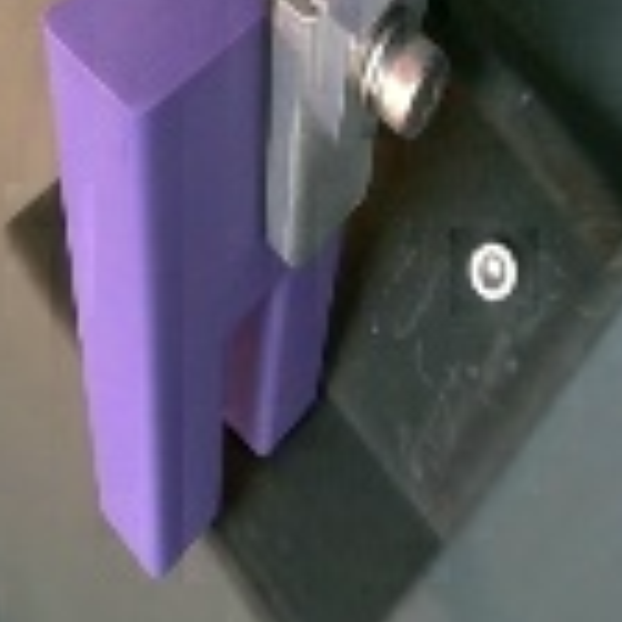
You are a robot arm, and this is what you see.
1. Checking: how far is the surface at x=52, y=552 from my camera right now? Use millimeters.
273 mm
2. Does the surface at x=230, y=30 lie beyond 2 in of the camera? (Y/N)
Y
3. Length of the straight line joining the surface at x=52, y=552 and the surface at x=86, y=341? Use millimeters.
140 mm
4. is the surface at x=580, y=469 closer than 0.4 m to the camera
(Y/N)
Y
